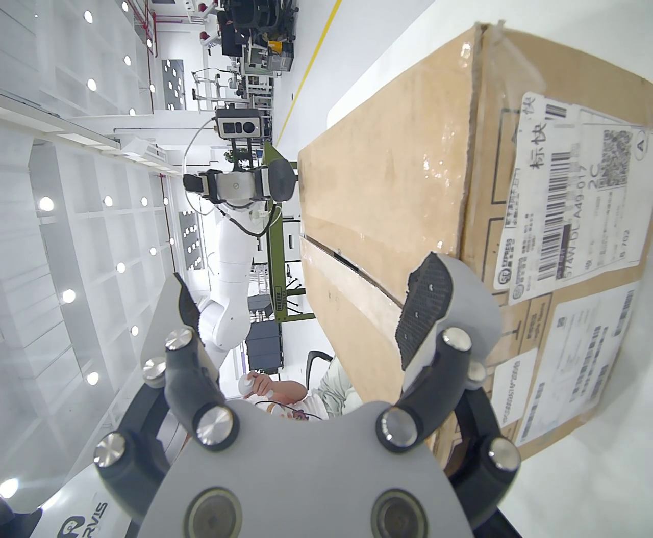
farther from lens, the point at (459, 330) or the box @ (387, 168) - The box @ (387, 168).
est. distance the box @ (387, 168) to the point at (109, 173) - 6.5 meters.
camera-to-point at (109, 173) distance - 4.7 meters.
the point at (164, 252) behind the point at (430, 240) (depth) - 6.0 meters.
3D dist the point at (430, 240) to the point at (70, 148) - 6.1 meters.
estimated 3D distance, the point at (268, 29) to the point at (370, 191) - 3.7 meters.
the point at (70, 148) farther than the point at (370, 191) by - 3.8 meters.
